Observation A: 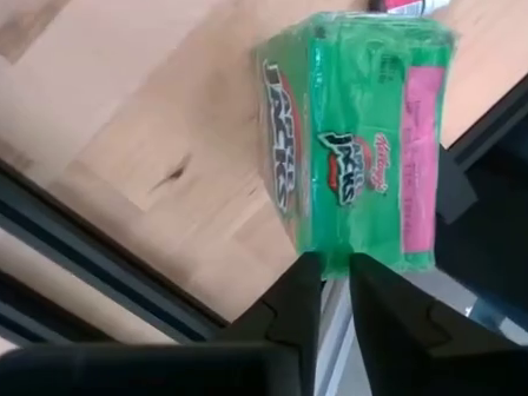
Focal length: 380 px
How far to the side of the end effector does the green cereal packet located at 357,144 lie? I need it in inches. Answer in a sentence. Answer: It's 0.2 inches right.
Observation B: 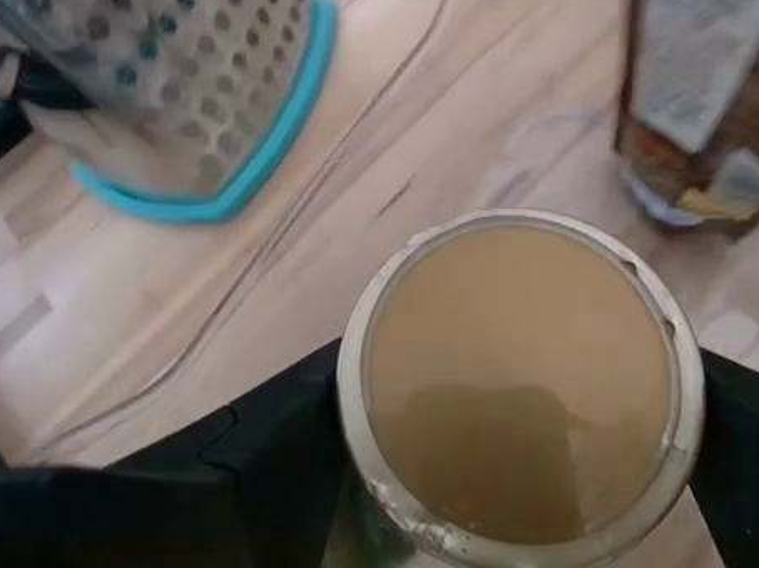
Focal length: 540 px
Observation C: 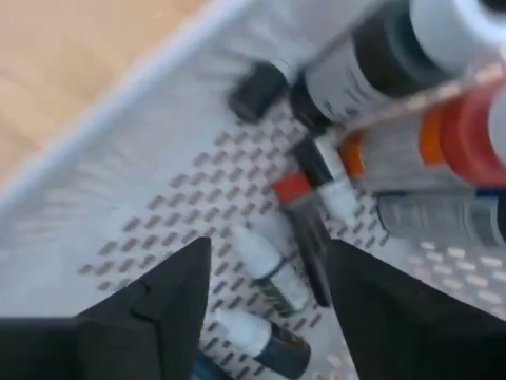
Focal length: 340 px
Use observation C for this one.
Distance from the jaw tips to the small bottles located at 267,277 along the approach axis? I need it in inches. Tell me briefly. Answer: About 1.6 inches.
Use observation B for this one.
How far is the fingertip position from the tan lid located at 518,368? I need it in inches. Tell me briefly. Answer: Looks like 0.9 inches.
